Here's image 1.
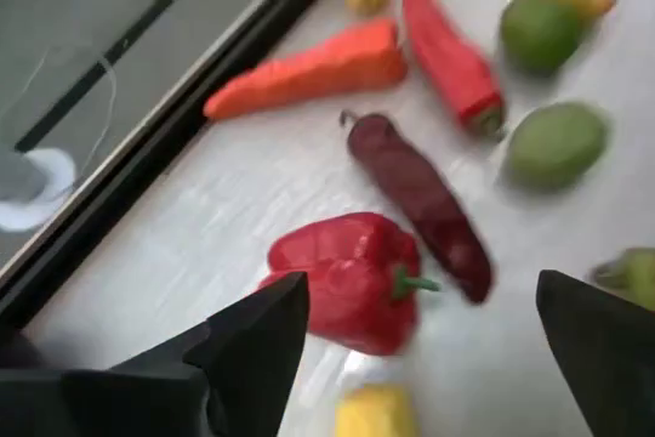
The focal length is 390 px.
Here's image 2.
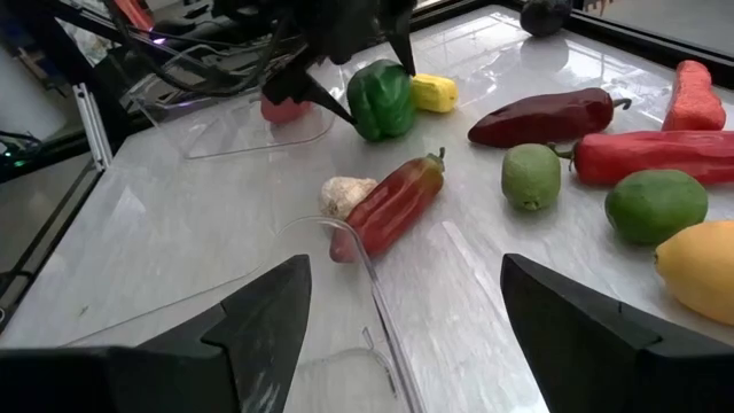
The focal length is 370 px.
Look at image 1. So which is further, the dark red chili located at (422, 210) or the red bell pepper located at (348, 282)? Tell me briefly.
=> That's the dark red chili.
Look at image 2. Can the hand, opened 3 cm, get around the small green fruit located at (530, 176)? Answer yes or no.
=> no
